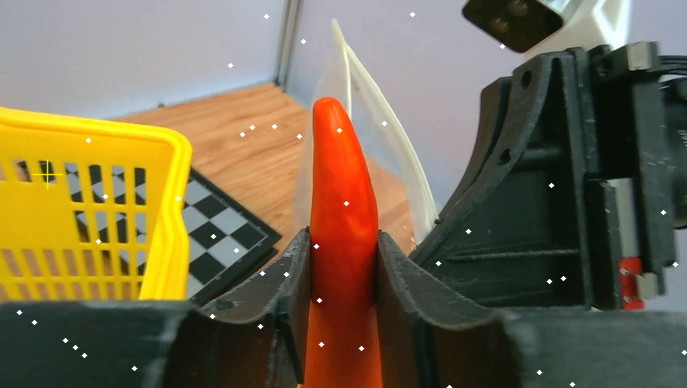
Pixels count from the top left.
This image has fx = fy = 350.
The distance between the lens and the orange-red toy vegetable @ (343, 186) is 0.11 m.
